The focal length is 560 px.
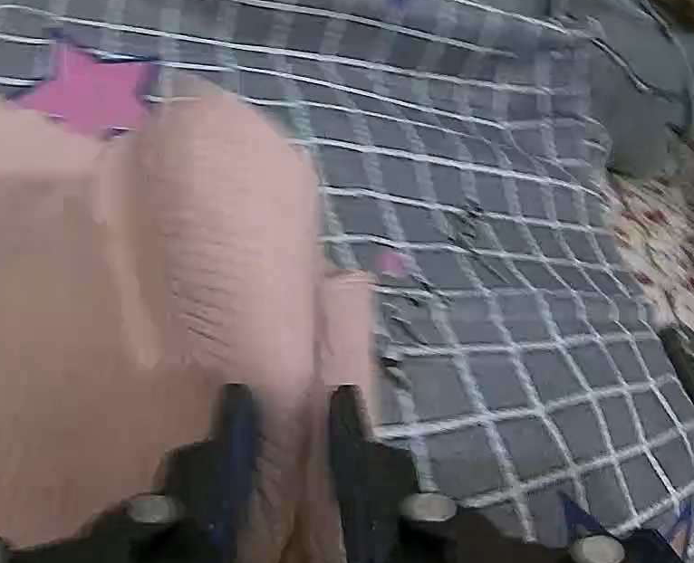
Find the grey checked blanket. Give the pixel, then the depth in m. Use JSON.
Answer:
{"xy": [477, 194], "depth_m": 0.401}

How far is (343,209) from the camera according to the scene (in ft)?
1.06

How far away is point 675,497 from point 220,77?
1.314 ft

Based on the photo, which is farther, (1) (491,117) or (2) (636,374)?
(1) (491,117)

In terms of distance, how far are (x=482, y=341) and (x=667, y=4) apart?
0.45 meters

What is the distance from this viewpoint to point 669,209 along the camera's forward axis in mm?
579

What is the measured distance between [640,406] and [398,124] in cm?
25.9

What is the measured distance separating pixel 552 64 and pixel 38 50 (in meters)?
0.43

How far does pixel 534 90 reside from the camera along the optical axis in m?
0.48

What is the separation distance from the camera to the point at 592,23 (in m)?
0.46

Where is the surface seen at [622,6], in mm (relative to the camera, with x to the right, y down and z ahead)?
(287, -271, 466)

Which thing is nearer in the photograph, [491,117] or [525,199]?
[525,199]

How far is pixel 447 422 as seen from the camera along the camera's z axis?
0.807 feet

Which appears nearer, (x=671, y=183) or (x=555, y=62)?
(x=555, y=62)

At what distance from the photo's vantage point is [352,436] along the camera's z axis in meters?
0.10

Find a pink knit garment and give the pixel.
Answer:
(6, 357)

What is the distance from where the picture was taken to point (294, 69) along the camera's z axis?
15.64 inches

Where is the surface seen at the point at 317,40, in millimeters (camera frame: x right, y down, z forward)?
(-20, -187, 406)

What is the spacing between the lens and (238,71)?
0.37m
